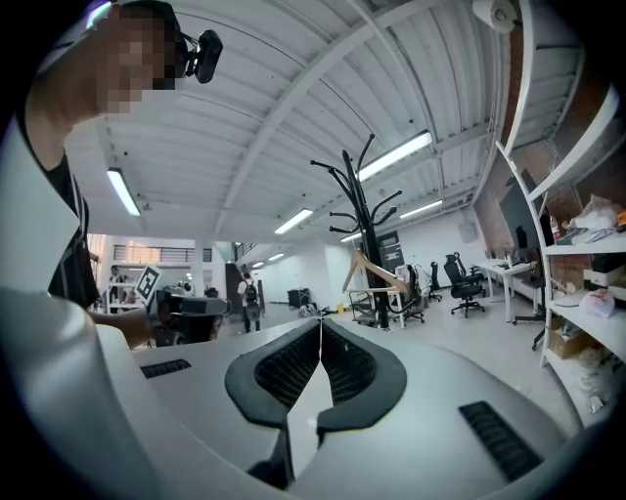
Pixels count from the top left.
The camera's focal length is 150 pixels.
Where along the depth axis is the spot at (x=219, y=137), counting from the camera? That's 51.0 in.
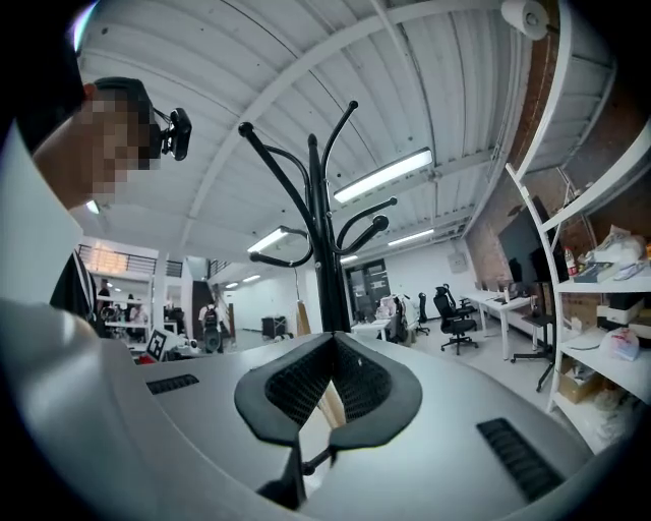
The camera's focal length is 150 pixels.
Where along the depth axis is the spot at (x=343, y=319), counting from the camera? That's 9.8 in.
